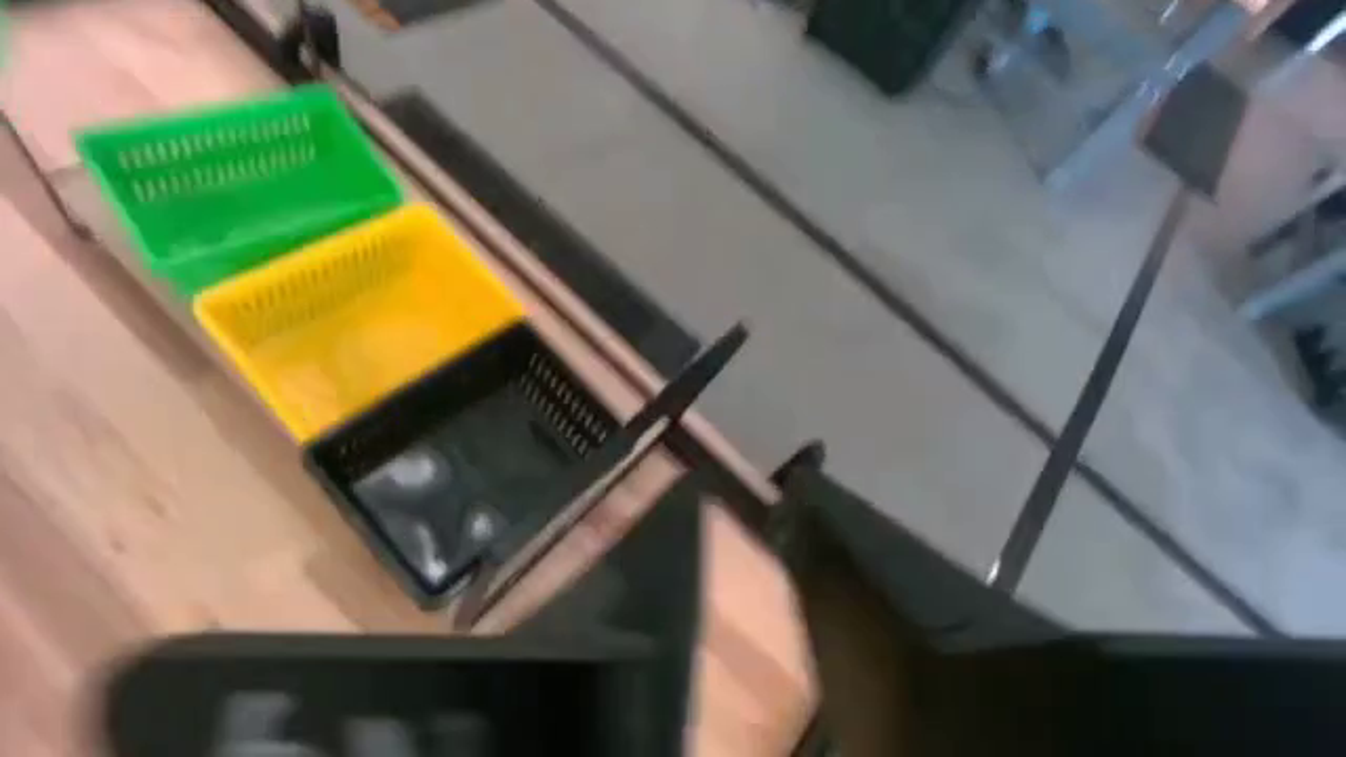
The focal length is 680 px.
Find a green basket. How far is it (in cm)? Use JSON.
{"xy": [236, 179], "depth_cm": 48.6}
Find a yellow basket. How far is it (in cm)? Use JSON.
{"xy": [362, 308], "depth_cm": 47.9}
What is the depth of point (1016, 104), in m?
2.895
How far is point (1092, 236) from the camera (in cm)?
265.1
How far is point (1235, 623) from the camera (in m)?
1.859
